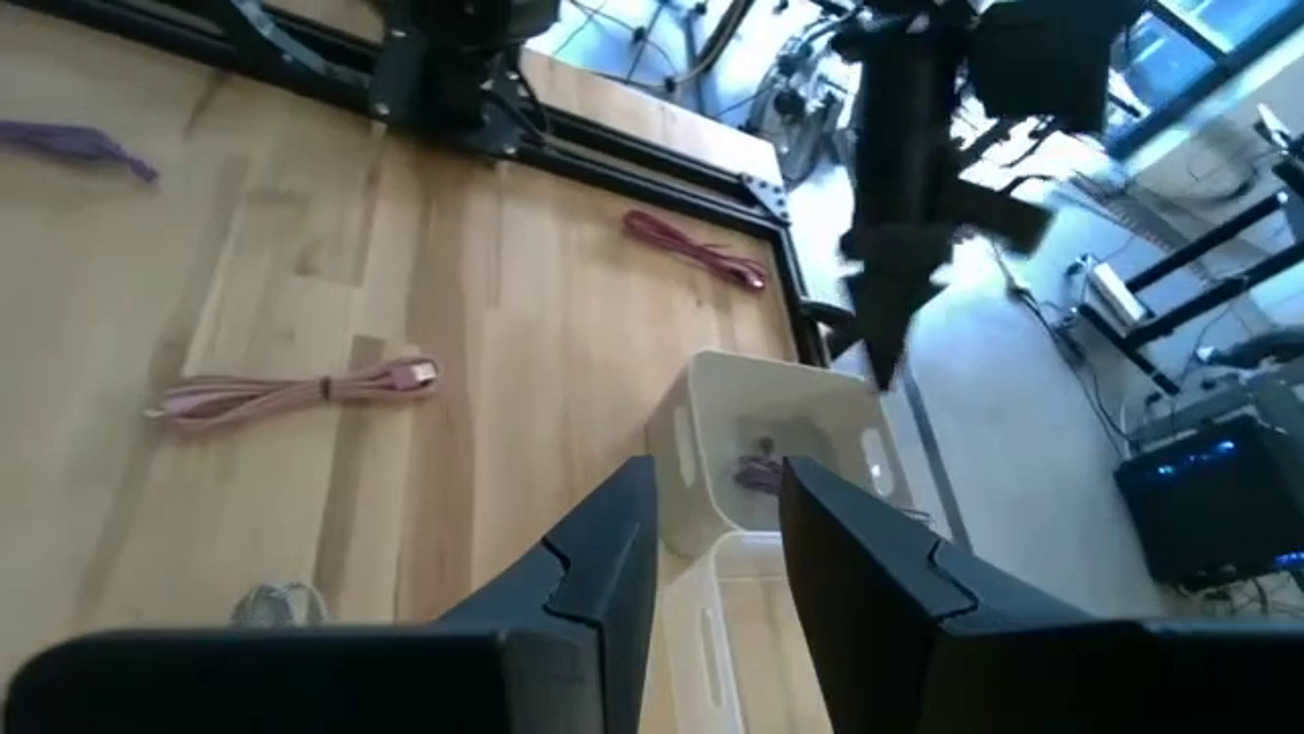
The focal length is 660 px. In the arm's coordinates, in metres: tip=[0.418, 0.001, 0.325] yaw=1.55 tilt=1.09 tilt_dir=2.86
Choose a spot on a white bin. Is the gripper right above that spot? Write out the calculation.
White bin: at (740, 400)
Spot straight below the gripper: below the image
Offset right in the image ≈ 0.201 m
Offset up in the image ≈ 0.267 m
Image right, in the arm's axes = (cos(yaw), sin(yaw)) = (cos(1.55), sin(1.55)) = (0.021, 1.000)
Image up, in the arm's axes = (-sin(yaw), cos(yaw)) = (-1.000, 0.021)
Move = offset right × image right + offset up × image up = 0.201 × (0.021, 1.000) + 0.267 × (-1.000, 0.021) = (-0.263, 0.207) m
Goal = tip + move = (0.418, 0.001) + (-0.263, 0.207) = (0.155, 0.208) m
Length of the move = √((-0.263)² + 0.207²) = 0.335 m
Lined up (within 0.02 m)? 0.335 ≥ 0.02, so no
